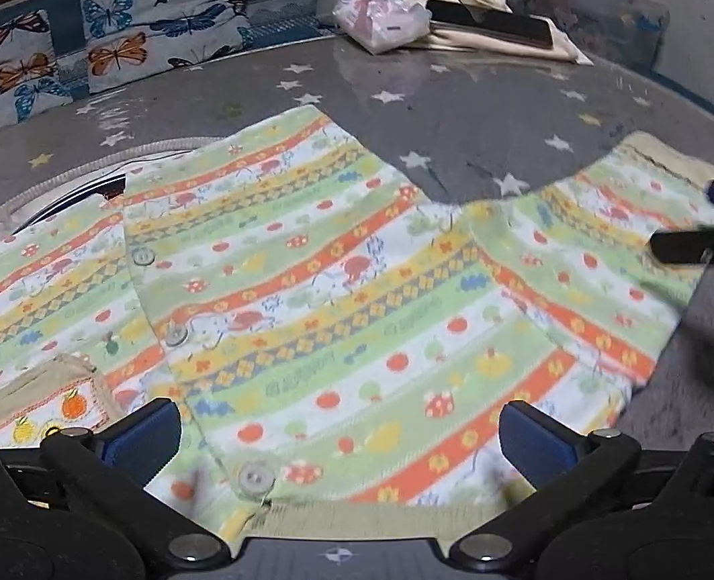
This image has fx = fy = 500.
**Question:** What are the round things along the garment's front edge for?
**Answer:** Fastening the garment

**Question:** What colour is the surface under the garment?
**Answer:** The surface is grey.

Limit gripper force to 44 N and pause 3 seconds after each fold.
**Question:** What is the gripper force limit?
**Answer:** 44 N

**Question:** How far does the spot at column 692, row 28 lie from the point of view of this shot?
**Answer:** 119.0cm

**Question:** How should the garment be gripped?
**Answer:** Gently pinch a fabric edge

